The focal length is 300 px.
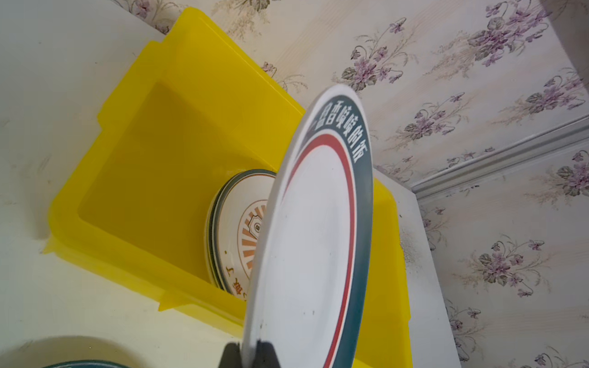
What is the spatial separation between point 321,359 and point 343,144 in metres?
0.121

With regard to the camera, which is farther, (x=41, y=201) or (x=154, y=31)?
(x=154, y=31)

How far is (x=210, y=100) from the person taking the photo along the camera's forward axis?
359mm

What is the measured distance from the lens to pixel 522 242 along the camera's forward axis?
0.739m

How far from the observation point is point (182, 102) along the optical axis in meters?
0.356

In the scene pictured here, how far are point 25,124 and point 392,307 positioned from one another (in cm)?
41.3

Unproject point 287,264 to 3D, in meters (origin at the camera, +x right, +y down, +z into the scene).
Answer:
(-0.004, 0.036, 0.146)

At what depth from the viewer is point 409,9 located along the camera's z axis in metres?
0.474

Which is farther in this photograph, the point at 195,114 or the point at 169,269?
the point at 195,114

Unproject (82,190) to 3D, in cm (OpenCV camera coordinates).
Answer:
(-12.0, 0.3, 15.8)

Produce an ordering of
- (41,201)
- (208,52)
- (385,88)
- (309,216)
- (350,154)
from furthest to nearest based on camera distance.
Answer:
(385,88) → (208,52) → (41,201) → (350,154) → (309,216)

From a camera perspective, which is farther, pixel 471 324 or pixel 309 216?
pixel 471 324

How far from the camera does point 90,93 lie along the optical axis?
0.918 ft

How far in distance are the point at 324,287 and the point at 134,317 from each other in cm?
16.6

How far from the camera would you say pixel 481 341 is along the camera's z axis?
73.5 centimetres

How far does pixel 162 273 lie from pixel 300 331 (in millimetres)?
88

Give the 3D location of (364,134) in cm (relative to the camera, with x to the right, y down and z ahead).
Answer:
(4.1, -2.8, 19.5)

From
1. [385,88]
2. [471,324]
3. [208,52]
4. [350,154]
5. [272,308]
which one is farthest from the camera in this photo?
[471,324]

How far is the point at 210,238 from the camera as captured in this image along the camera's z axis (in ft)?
0.934

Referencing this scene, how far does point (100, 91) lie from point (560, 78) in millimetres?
746

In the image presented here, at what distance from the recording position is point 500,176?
0.798 meters

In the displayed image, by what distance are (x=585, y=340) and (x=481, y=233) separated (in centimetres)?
23.7

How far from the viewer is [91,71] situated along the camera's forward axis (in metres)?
0.289
